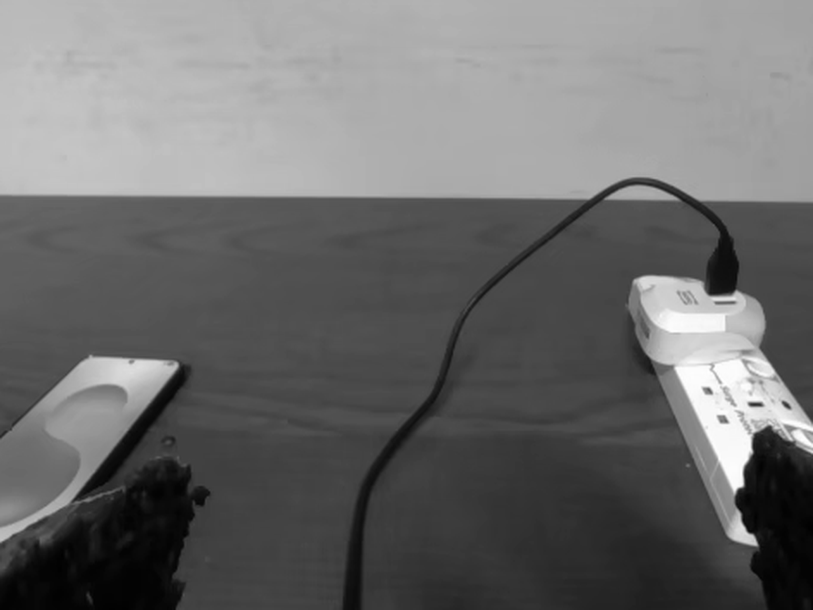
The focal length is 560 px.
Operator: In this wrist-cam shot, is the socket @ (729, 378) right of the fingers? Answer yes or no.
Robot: Yes.
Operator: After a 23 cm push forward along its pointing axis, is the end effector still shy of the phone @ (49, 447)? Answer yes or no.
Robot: No.
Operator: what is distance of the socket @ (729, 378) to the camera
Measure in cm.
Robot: 32
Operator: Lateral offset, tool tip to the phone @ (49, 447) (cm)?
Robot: left by 22
